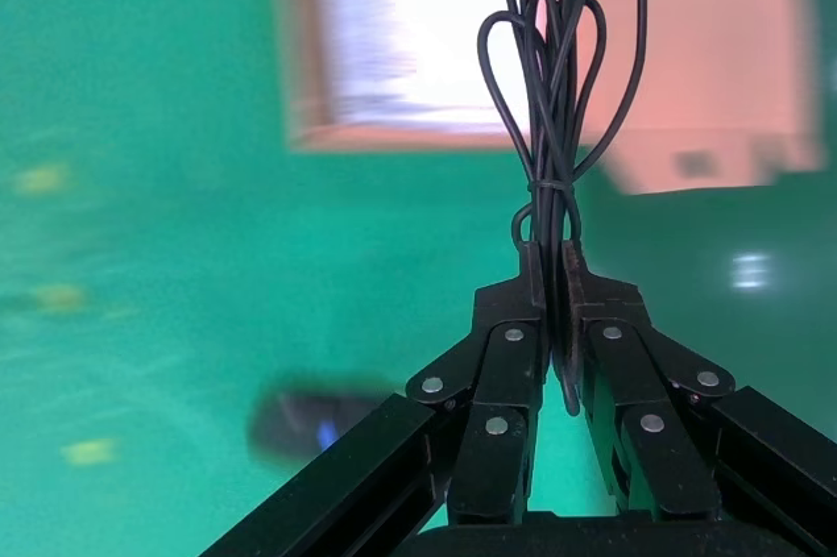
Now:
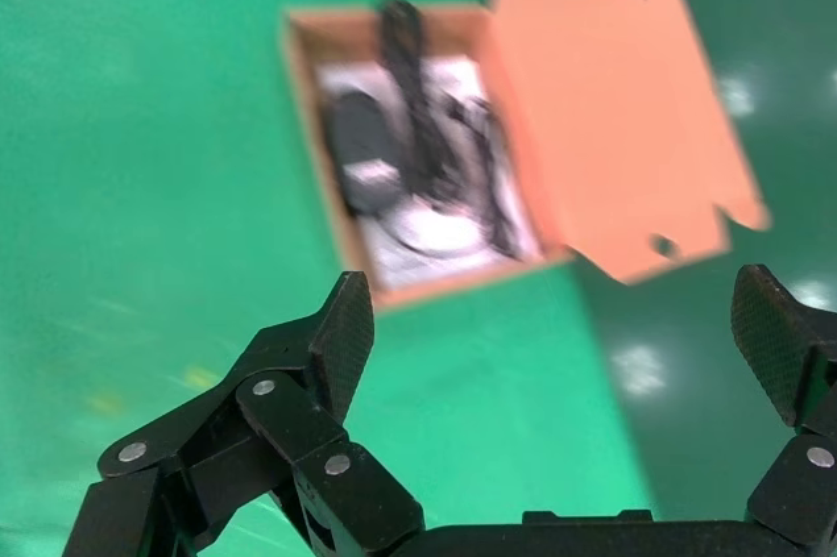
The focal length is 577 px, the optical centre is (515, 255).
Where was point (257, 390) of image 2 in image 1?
on the gripper
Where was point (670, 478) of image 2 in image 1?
hidden
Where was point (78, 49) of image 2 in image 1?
out of view
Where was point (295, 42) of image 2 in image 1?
out of view
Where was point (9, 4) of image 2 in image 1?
out of view
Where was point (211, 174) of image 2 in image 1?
out of view
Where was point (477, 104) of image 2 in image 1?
out of view
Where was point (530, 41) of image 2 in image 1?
out of view
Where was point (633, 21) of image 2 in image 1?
out of view
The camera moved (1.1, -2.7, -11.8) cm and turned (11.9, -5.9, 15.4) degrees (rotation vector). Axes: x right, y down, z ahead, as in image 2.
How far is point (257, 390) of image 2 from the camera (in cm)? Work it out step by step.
Same point in image 1: it moves with the camera, so can't triangulate
Depth by eye ≈ 9.9 cm
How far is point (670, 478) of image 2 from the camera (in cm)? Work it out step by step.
Same point in image 1: hidden, so can't triangulate
Depth by eye ≈ 52.1 cm
